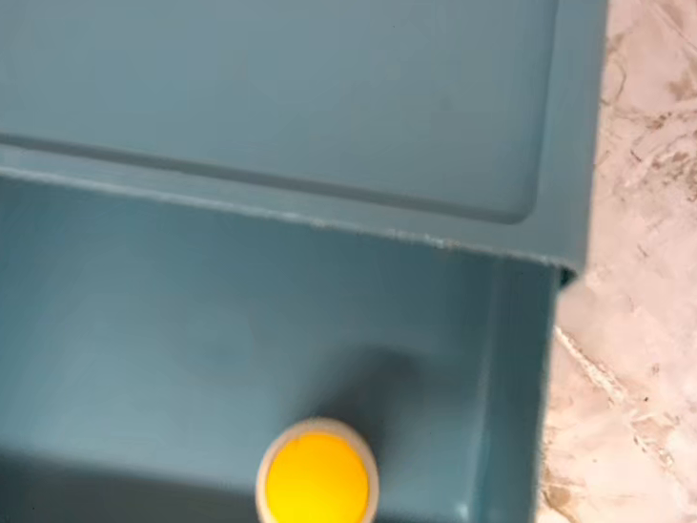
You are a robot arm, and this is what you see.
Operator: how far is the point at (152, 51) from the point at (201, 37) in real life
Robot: That's roughly 1.2 cm.
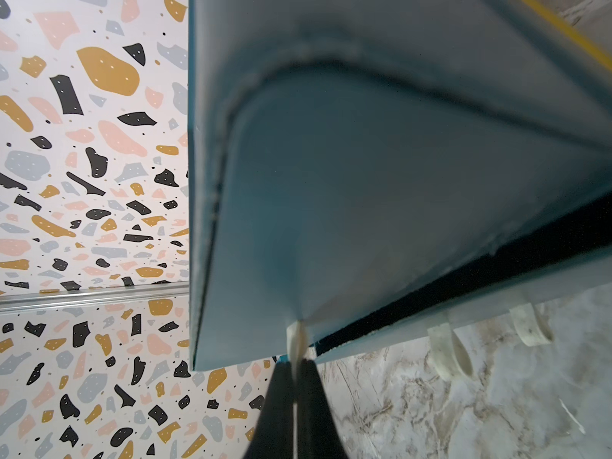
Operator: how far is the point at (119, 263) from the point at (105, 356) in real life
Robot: That's roughly 22.5 cm.
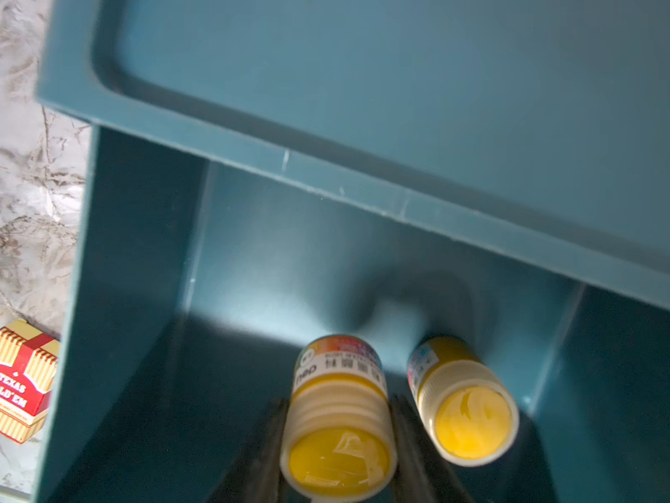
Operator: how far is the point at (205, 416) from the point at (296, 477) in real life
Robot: That's roughly 9.1 cm.
